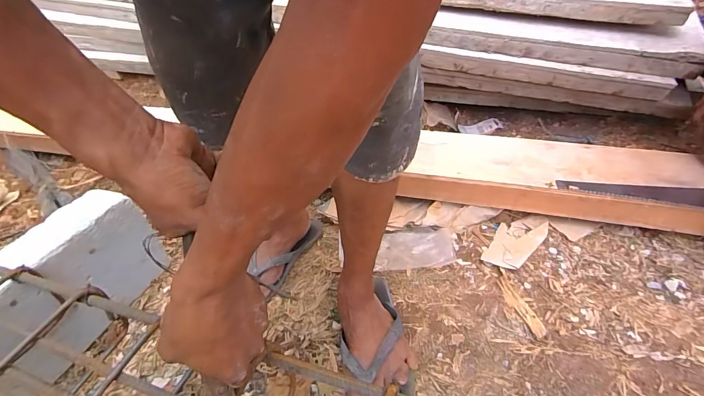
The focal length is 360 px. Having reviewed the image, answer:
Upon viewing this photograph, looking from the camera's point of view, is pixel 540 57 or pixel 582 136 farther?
pixel 582 136

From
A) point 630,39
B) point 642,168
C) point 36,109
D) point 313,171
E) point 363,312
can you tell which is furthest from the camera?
point 630,39

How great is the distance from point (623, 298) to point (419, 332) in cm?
34.4

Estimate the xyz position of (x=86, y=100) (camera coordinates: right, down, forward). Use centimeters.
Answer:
(-16.4, -6.0, 22.4)

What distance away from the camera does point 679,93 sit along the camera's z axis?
0.855 meters

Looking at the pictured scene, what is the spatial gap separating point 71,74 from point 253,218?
0.473 ft

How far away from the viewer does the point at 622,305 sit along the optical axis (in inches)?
23.05

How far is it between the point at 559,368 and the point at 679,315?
0.226 m

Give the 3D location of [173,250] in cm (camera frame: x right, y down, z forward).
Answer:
(-39.3, 11.7, 79.9)

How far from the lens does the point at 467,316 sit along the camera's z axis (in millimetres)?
602

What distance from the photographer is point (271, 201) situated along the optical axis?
0.197m

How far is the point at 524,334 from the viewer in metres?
0.566

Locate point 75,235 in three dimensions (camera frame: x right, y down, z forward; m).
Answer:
(-0.442, 0.061, 0.579)

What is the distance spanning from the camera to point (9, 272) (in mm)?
498

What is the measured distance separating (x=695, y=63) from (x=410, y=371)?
0.890 metres

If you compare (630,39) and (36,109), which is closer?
(36,109)

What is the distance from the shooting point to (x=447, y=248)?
2.311 feet

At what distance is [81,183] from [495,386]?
3.677 ft

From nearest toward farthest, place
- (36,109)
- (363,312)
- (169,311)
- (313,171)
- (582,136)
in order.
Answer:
(313,171) → (36,109) → (169,311) → (363,312) → (582,136)

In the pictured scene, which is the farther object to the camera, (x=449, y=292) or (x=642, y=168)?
(x=642, y=168)

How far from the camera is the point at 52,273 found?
556 millimetres

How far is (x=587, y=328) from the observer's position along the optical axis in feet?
1.849

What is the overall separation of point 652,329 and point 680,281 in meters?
0.137
